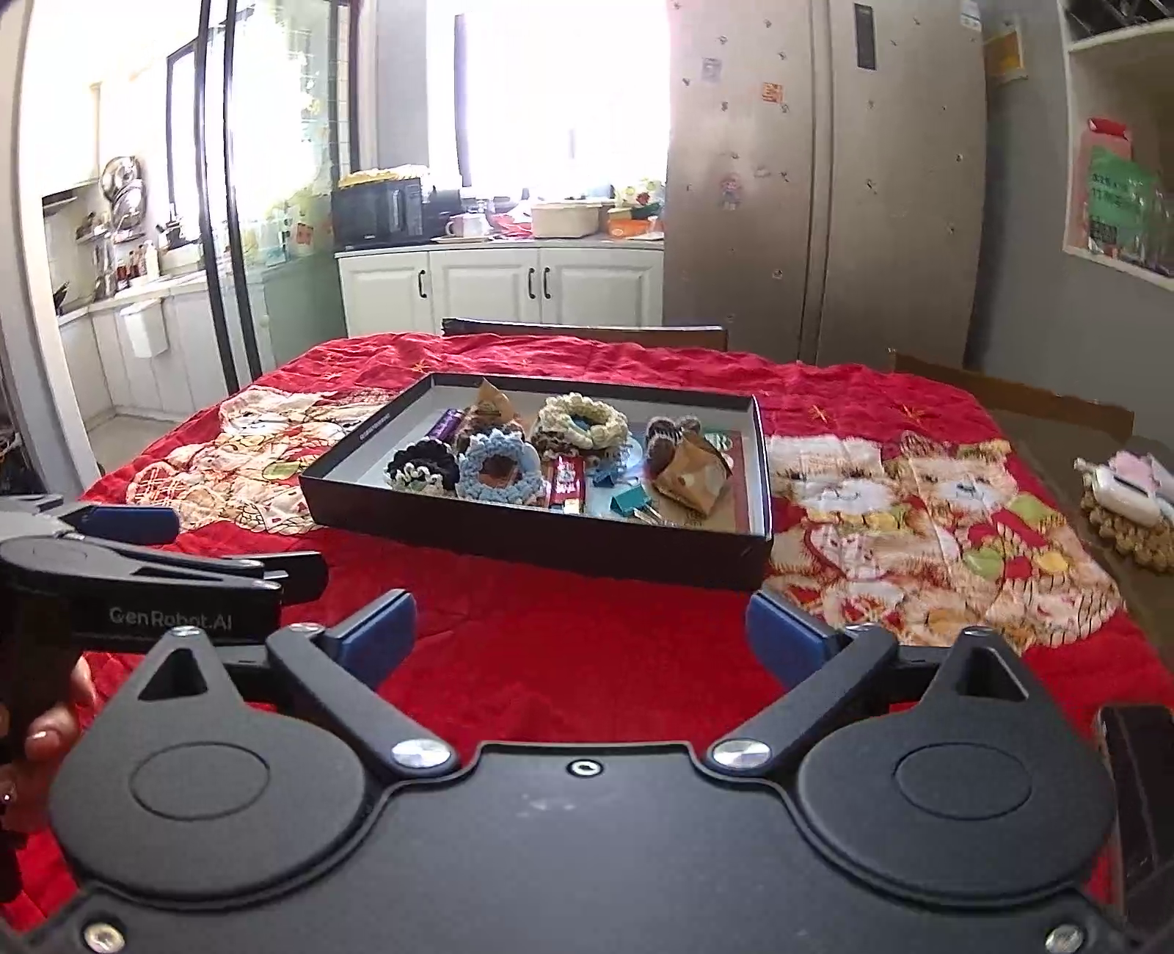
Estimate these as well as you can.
Q: If this photo were mirrored side-to-side, on which side of centre would the shallow black box at (344, 485) be: left or right?
A: right
Q: Setting something down next to the brown paper packet at (695, 478) but not between the blue scrunchie and the brown paper packet at (695, 478), which side of the brown paper packet at (695, 478) should it go, left or right?
A: right
Q: Someone directly behind the camera, looking where it looks, wants to face the shallow black box at (344, 485). Should they turn right or left?
A: left
Q: To set a block down between the blue scrunchie and the brown paper packet at (695, 478) in the image, which side of the brown paper packet at (695, 478) should it go on, left or right?
A: left
